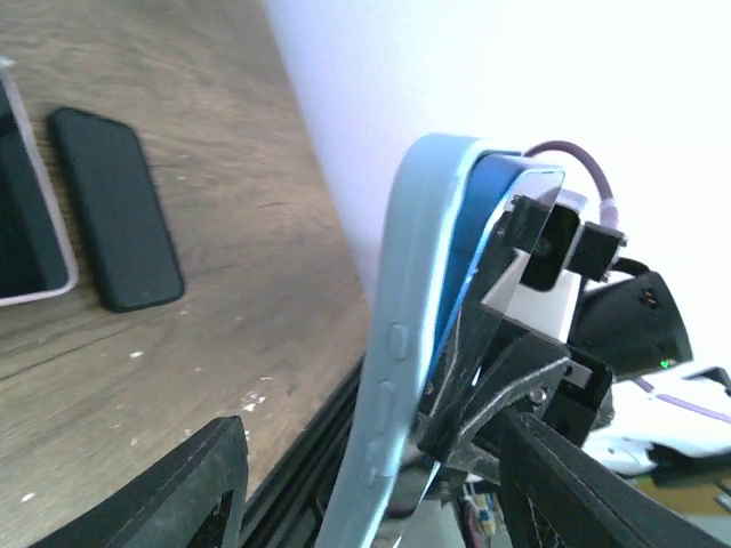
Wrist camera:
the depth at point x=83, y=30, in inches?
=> 14.3
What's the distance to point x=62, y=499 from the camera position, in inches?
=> 10.0
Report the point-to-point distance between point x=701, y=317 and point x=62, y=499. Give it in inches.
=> 32.2
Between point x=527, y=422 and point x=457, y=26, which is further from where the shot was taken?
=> point x=457, y=26
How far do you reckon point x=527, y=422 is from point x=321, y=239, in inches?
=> 23.8
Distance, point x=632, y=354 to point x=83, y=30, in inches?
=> 18.5
